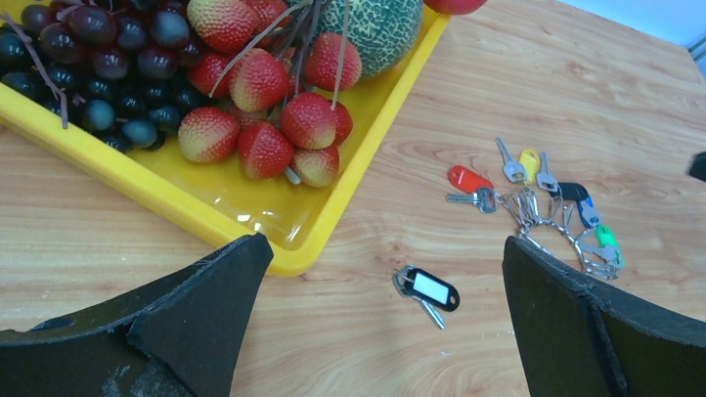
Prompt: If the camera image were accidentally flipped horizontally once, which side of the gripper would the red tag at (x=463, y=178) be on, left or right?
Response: left

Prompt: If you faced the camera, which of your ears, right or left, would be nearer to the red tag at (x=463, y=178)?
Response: left

